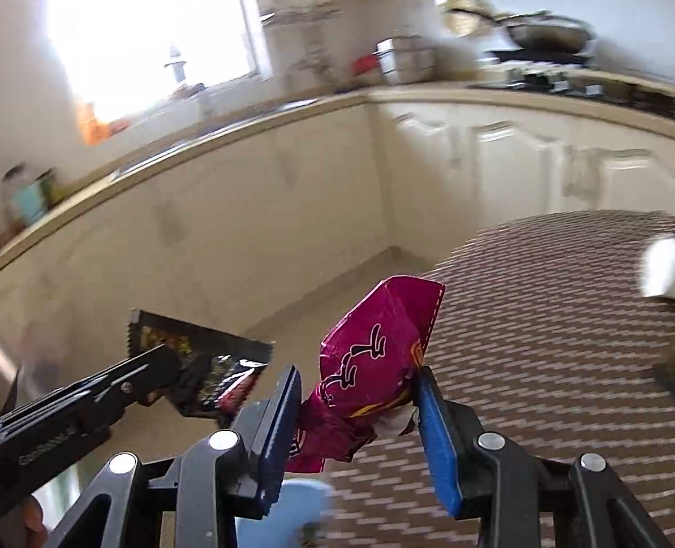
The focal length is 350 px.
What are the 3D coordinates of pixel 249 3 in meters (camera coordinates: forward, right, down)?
(1.336, -0.461, -1.370)

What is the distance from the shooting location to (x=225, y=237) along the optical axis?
1.14 metres

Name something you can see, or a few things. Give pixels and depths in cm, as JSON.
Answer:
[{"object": "blue bin", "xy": [282, 536], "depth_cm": 61.4}, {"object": "pink wrapper", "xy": [373, 356], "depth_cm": 11.0}]

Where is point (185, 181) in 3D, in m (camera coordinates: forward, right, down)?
(0.987, -0.470, -0.287)

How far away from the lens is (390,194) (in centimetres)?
145.9

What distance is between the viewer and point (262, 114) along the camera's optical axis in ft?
4.29

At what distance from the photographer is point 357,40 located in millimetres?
1670

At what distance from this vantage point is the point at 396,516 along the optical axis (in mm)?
141

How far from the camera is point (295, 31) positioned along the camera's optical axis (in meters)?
1.49

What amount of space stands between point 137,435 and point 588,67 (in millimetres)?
2135

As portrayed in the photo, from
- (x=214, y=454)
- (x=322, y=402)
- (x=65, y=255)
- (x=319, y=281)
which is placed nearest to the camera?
(x=214, y=454)

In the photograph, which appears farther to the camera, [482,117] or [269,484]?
[482,117]

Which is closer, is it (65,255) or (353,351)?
(353,351)

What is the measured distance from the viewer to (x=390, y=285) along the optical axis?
115 millimetres

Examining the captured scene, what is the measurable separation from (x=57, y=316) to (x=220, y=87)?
122.1 cm

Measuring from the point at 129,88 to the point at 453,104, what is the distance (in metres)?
1.42

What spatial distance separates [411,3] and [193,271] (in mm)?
1643

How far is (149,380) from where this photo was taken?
136mm
